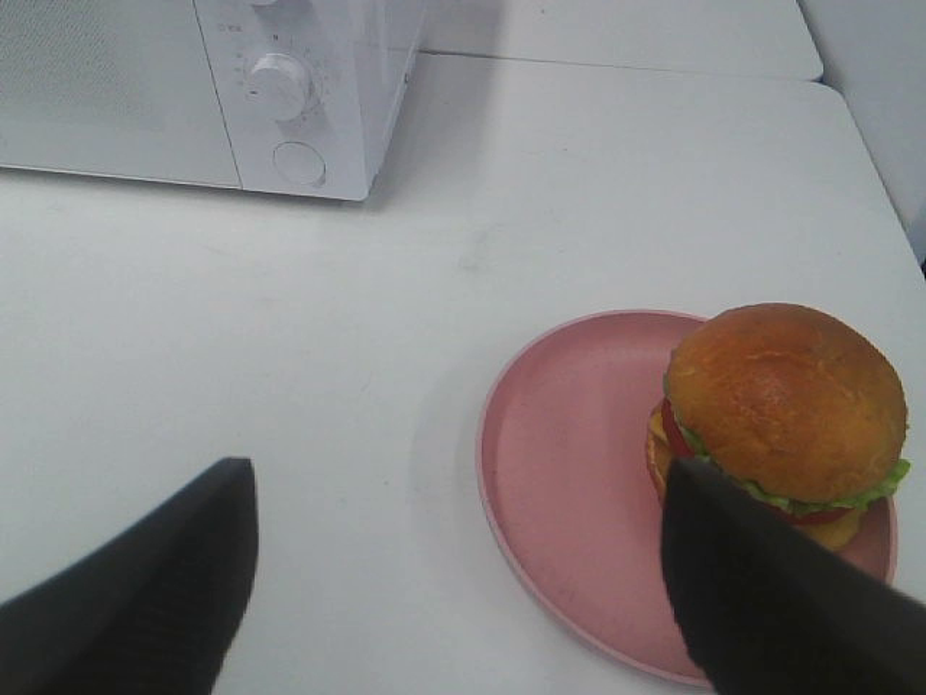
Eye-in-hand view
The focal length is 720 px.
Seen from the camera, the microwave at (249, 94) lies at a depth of 46.7 centimeters.
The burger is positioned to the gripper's right.
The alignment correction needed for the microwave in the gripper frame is 12.9 centimeters to the left and 4.1 centimeters up.
